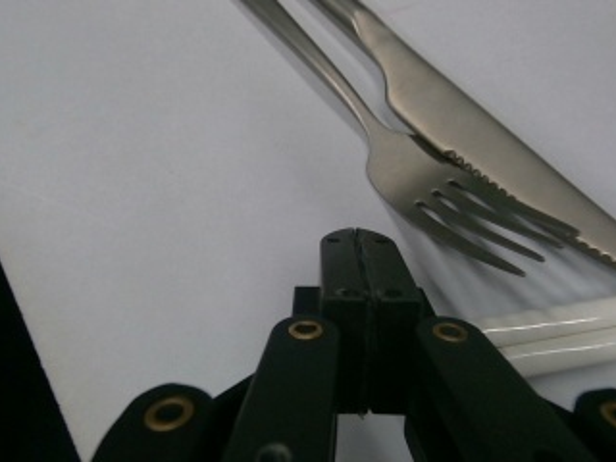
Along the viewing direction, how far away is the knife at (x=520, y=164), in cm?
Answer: Around 12.0 centimetres
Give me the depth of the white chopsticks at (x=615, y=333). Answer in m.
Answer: Around 0.101 metres
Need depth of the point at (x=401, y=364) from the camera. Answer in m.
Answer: Around 0.072 metres
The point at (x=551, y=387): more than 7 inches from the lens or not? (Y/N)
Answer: N
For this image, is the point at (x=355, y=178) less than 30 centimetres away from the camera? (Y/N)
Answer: Y
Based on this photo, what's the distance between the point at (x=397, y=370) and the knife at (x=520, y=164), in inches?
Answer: Around 3.1 inches
